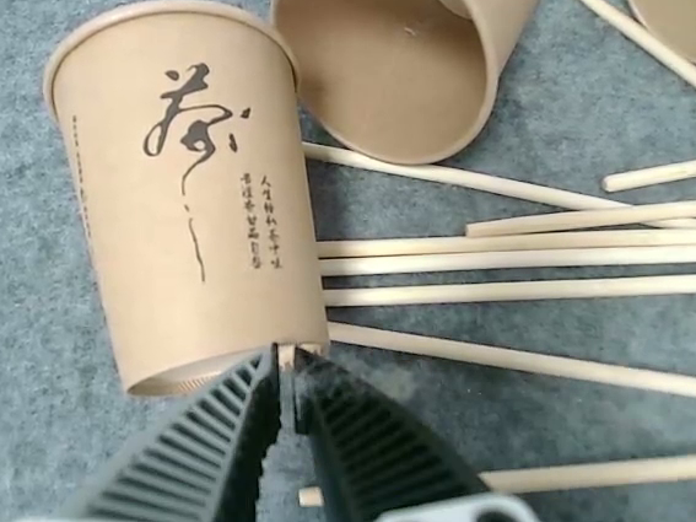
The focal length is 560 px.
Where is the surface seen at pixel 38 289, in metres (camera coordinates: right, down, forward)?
(-0.079, 0.007, 0.140)

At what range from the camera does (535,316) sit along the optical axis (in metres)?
0.142

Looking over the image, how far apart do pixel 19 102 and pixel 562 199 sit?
149 millimetres

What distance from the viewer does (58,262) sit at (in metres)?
0.142

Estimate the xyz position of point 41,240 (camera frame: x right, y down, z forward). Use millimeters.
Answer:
(-81, -5, 144)

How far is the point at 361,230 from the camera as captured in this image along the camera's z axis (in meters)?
0.144

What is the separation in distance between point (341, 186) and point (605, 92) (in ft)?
0.247

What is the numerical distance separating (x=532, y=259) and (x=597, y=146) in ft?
0.119

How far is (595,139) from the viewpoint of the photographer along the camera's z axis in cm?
14.9

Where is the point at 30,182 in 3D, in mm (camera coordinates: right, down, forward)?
(-86, -21, 148)

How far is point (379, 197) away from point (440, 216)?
16 millimetres

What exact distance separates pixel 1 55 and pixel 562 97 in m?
0.158

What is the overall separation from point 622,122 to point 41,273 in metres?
0.157

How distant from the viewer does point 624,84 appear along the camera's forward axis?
0.155 m

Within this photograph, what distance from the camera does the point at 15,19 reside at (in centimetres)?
16.1

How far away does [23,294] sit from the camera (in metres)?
0.140

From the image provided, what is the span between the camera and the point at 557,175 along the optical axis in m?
0.147

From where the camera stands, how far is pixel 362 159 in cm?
14.4
